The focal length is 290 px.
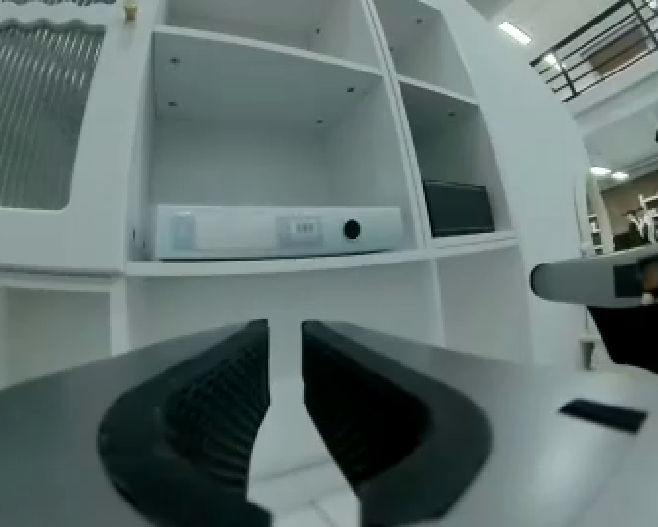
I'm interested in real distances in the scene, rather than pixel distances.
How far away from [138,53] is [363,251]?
387 mm

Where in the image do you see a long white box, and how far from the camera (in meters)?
(273, 230), 0.334 meters

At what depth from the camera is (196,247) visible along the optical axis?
0.968 ft

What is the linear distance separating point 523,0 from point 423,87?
508.3 cm

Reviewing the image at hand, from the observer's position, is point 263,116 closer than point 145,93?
No

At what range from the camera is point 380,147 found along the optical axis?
0.493m

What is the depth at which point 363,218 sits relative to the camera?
392 mm

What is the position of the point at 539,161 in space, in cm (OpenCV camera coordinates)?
(101.7, -41.5, 123.4)

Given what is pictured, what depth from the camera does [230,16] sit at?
534 millimetres

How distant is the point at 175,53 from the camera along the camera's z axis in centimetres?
31.4

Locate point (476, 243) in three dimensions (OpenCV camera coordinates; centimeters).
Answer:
(26.4, -2.5, 52.2)

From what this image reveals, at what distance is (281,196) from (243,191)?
8.1 cm

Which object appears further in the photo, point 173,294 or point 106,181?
point 173,294

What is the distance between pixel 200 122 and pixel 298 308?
435mm

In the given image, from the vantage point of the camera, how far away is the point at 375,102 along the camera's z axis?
1.588 feet

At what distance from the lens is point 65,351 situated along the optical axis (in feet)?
1.312

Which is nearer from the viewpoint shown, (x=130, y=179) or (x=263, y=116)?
(x=130, y=179)

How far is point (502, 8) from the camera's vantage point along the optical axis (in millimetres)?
3203
